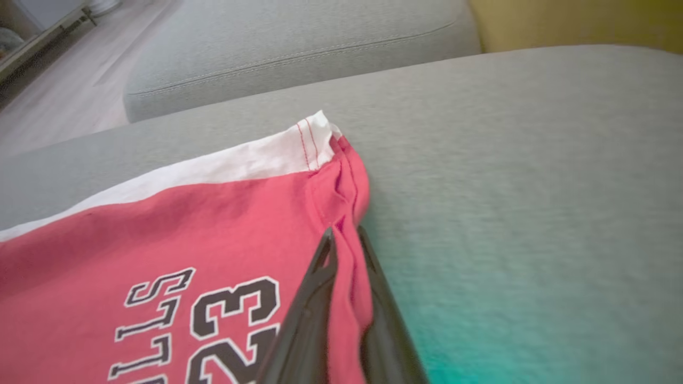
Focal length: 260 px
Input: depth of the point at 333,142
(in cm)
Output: approximately 14.4 cm
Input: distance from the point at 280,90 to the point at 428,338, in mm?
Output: approximately 217 mm
